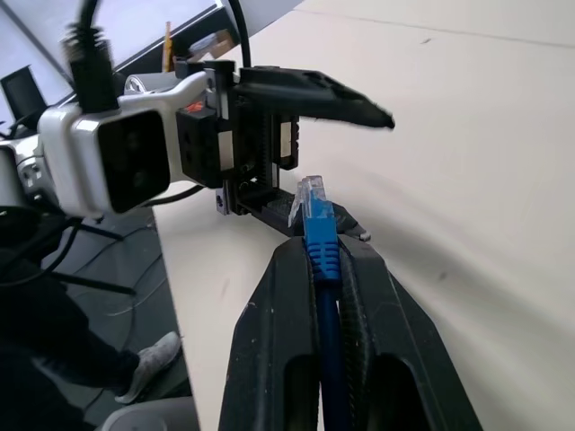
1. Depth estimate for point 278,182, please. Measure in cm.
roughly 19.8 cm
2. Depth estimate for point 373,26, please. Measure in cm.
roughly 45.5 cm
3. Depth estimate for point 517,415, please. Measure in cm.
roughly 14.5 cm
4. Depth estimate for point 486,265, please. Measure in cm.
roughly 19.1 cm
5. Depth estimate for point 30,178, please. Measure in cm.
roughly 20.9 cm
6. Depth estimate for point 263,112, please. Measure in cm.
roughly 17.2 cm
